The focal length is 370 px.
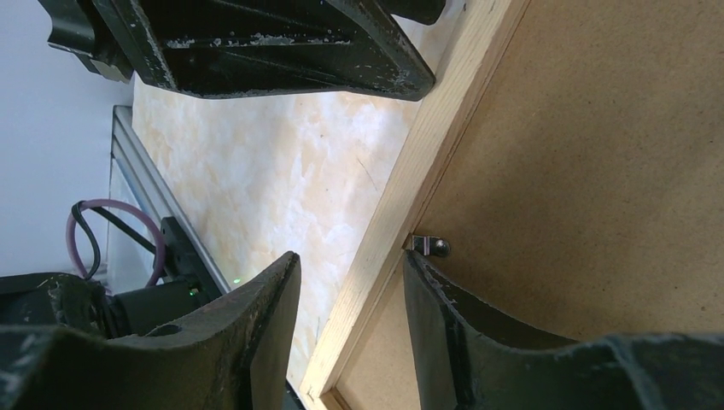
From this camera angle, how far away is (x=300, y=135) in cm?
21.1

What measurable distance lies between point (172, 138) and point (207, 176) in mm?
77

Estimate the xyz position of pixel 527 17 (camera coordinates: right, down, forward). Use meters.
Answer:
(0.050, -0.058, 0.111)

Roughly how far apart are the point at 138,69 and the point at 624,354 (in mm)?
120

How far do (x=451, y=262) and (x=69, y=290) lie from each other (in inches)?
10.21

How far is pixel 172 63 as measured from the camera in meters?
0.100

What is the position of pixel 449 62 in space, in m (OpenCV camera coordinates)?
(0.028, -0.047, 0.119)

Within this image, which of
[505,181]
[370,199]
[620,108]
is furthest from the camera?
[370,199]

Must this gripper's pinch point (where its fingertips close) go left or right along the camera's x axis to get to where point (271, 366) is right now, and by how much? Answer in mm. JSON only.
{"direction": "left", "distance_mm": 20}

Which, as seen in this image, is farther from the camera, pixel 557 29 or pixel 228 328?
pixel 557 29

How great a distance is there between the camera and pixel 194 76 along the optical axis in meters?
0.109

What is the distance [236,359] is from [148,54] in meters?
0.078

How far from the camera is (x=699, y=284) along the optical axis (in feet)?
0.295

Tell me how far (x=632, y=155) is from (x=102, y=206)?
1.301ft

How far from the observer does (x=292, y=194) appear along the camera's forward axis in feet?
0.729

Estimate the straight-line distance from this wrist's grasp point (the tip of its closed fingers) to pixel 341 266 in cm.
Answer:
5.1

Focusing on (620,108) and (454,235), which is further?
(454,235)

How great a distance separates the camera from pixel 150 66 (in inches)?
3.85

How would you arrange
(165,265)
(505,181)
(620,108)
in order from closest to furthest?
(620,108), (505,181), (165,265)

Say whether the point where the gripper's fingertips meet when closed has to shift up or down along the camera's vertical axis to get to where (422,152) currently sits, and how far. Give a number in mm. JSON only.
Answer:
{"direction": "up", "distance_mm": 40}

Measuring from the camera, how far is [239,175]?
10.48 inches

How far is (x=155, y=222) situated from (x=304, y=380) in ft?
0.949

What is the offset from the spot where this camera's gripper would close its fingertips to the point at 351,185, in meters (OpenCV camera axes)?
(-0.002, -0.031, 0.037)

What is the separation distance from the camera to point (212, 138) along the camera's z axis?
290mm

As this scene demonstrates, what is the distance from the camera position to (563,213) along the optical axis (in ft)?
0.360

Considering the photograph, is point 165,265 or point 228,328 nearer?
point 228,328

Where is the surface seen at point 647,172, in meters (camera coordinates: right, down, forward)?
(0.074, -0.009, 0.095)
